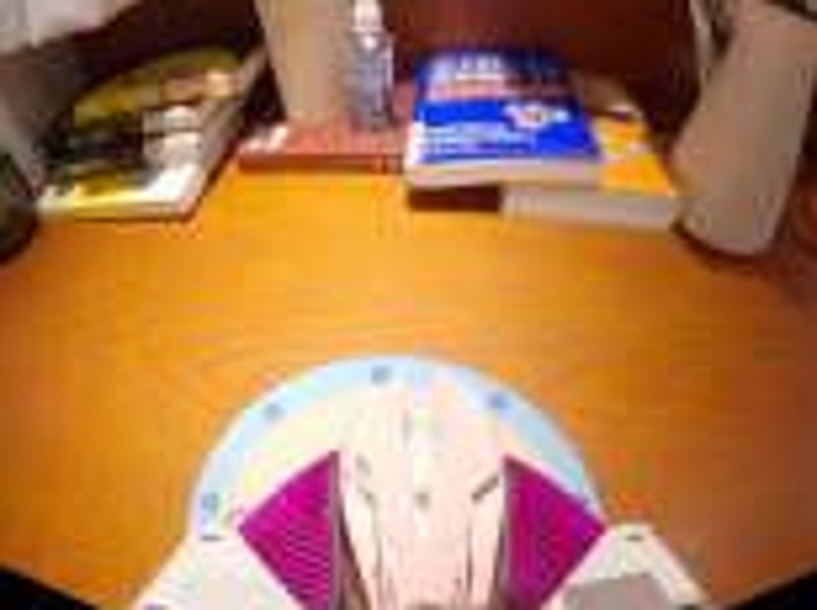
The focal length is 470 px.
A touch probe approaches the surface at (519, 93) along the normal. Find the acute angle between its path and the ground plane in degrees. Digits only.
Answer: 84
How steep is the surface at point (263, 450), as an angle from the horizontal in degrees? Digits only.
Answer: 1
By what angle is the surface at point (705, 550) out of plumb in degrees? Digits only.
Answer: 90
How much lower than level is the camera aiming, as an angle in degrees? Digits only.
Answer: 53
